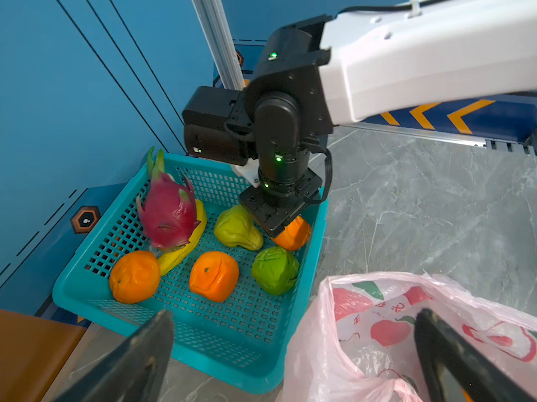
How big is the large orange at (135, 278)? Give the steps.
True size ≈ 7.3 cm
Edge pixels: (126, 255), (144, 300)
Size in pixels = sqrt((144 - 126)^2 + (300 - 255)^2) = 48 px
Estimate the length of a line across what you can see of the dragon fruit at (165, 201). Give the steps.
True size ≈ 17.0 cm
Edge pixels: (156, 156), (175, 250)
Size in pixels = sqrt((175 - 156)^2 + (250 - 156)^2) = 96 px
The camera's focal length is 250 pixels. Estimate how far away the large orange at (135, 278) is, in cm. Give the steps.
Depth = focal length * true size / size in pixels = 250 * 7.3 / 48 = 38.0 cm
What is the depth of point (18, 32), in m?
0.302
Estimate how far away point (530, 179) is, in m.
0.475
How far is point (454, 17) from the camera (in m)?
0.139
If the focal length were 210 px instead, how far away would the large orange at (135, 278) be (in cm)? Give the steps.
Depth = focal length * true size / size in pixels = 210 * 7.3 / 48 = 31.9 cm
